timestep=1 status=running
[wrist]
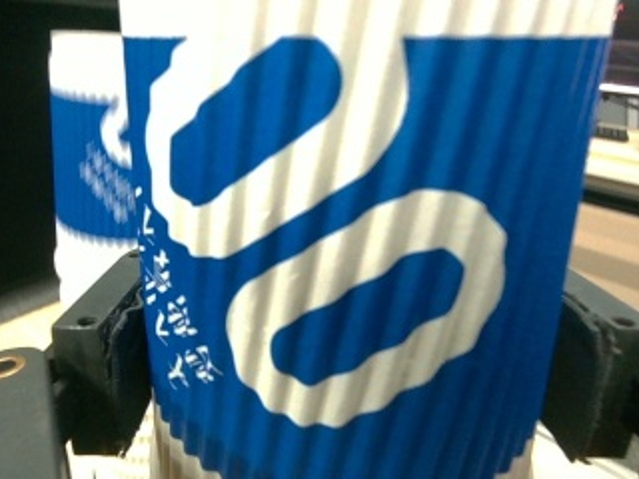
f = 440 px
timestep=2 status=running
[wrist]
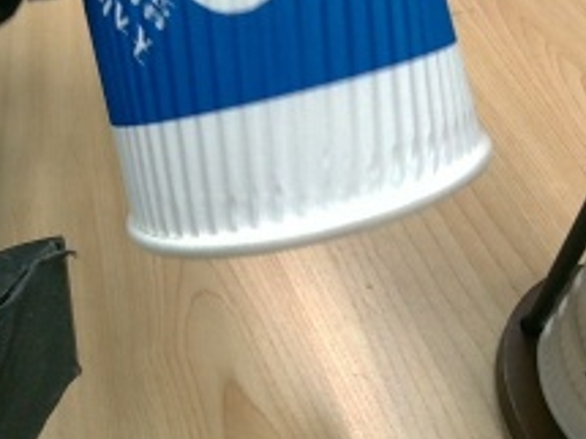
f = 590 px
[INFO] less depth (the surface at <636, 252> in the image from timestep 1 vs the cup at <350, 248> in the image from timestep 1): cup at <350, 248> in the image from timestep 1
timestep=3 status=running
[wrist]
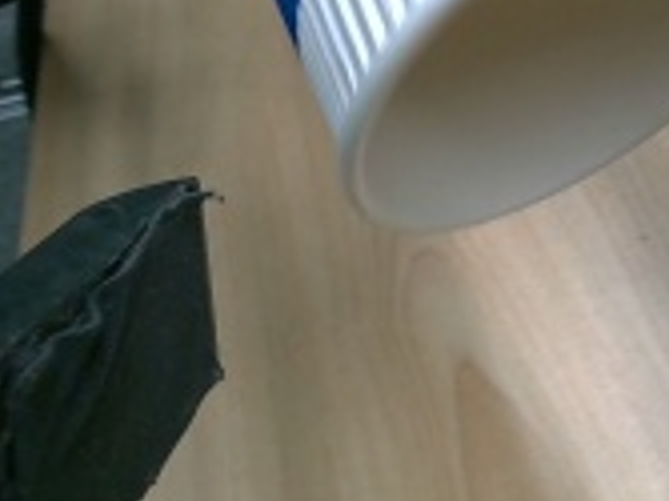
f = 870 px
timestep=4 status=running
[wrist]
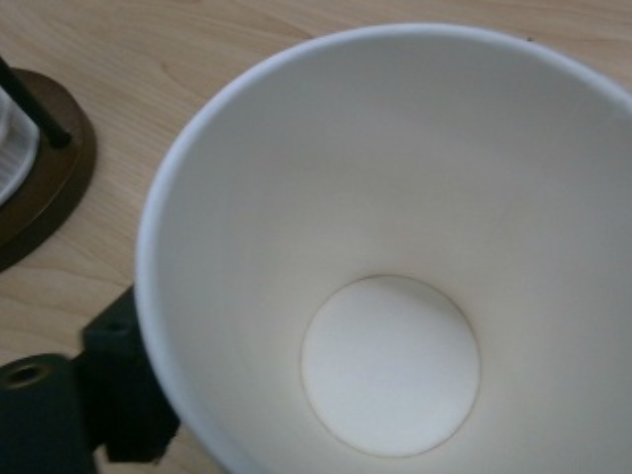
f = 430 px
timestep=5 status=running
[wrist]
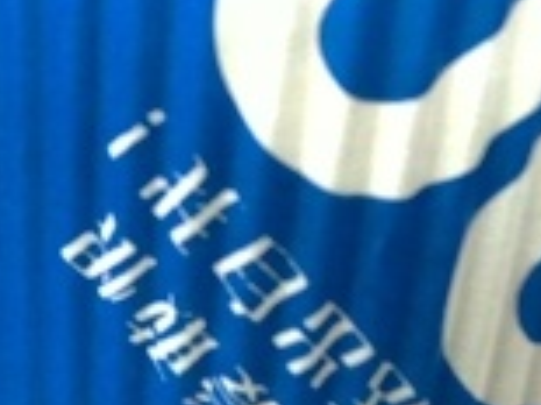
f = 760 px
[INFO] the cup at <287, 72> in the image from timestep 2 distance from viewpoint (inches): 4
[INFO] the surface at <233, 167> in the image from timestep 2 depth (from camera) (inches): 4
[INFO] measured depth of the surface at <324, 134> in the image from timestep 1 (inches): 2
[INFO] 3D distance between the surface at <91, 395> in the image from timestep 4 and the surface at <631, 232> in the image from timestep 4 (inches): 3
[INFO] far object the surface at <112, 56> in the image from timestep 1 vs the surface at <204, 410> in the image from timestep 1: surface at <112, 56> in the image from timestep 1
